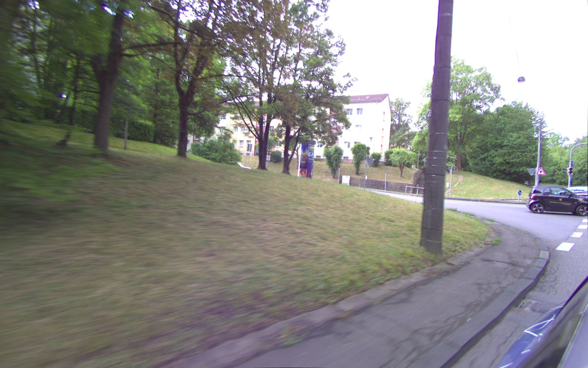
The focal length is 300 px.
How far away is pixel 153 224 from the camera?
4429 millimetres

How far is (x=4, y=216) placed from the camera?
3935 mm

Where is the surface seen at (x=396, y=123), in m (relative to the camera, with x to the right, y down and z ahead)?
(25.44, -13.17, 72.51)

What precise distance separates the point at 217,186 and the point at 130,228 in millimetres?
3939

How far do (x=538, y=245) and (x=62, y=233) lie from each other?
943cm

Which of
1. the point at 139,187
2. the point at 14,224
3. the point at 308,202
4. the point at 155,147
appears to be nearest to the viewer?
the point at 14,224

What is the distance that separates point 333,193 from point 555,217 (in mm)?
11669

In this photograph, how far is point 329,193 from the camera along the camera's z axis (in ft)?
36.1

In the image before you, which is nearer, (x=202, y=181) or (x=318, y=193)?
(x=202, y=181)

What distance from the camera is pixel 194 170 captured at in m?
10.9

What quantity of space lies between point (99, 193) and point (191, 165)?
6.55 metres

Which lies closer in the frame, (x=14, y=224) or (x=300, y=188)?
(x=14, y=224)

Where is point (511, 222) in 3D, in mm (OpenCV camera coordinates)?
(8863, 1606, 12164)

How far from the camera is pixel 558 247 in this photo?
7303 mm

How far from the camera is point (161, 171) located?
8.89 m

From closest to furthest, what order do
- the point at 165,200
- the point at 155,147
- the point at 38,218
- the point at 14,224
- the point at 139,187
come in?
the point at 14,224, the point at 38,218, the point at 165,200, the point at 139,187, the point at 155,147

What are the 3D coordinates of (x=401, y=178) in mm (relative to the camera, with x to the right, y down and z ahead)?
(15694, -193, 42815)

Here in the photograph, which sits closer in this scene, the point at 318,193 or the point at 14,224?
the point at 14,224

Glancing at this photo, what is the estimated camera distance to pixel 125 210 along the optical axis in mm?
4890

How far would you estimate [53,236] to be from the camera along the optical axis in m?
3.60

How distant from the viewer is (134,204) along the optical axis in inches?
207

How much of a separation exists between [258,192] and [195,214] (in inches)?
118

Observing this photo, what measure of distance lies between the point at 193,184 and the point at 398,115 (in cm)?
7893
